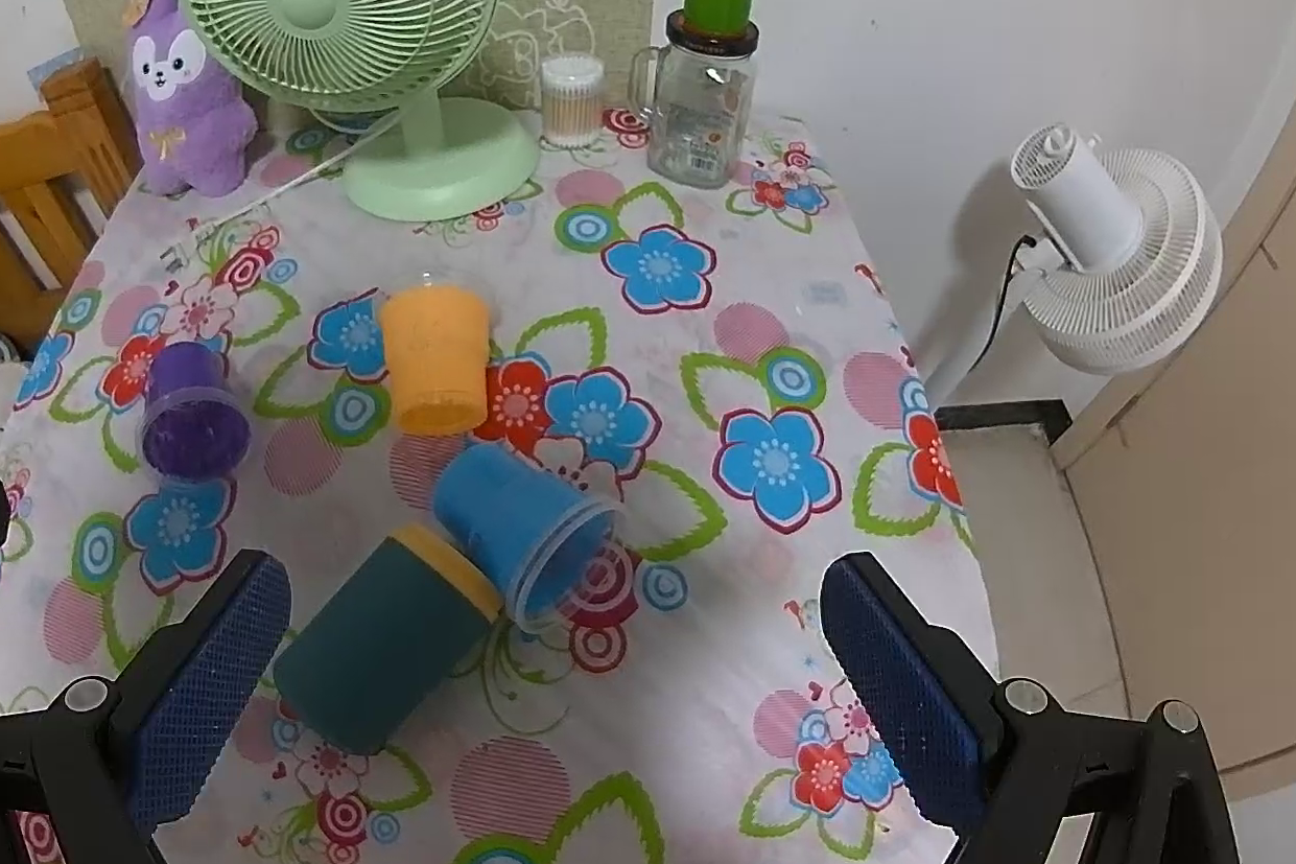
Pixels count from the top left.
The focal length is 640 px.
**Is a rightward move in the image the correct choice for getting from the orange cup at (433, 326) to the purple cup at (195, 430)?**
no

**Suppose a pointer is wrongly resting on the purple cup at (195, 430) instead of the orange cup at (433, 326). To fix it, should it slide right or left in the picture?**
right

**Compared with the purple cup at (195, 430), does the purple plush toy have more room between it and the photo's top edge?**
no

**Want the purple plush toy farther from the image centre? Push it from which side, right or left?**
right

